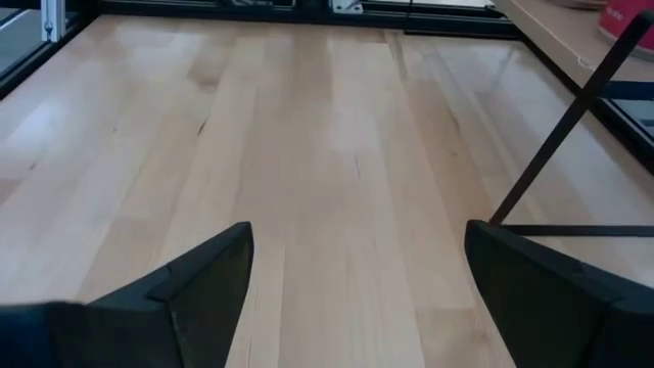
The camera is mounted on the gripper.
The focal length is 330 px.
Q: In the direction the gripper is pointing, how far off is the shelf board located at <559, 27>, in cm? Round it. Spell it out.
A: Fifteen centimetres
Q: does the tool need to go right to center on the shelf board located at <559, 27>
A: Yes
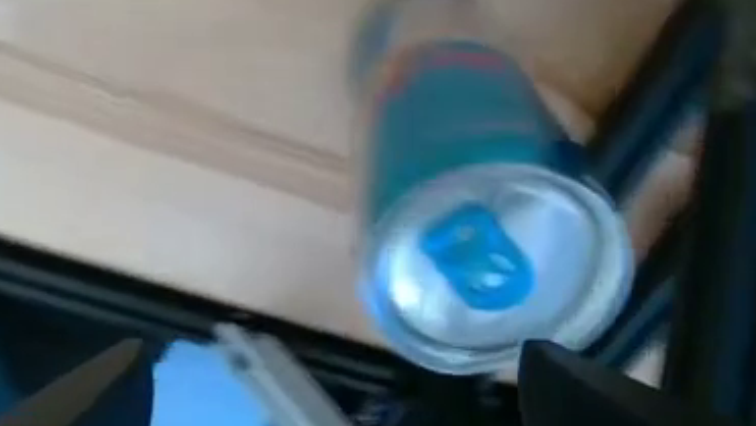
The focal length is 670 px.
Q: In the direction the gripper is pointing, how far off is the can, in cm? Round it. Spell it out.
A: Four centimetres
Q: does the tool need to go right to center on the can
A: Yes
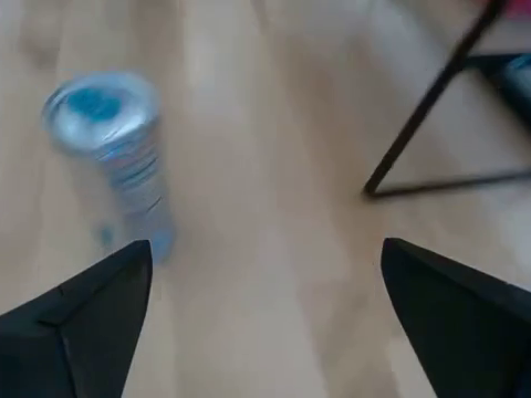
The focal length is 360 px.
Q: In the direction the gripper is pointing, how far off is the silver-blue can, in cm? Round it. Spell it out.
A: Seven centimetres
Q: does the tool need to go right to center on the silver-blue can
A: No
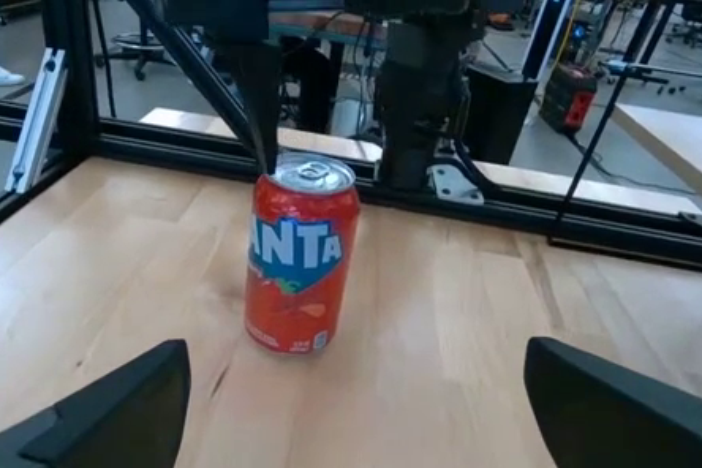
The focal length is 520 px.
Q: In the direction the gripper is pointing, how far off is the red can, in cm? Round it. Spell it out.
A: Eighteen centimetres
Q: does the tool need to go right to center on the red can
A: No
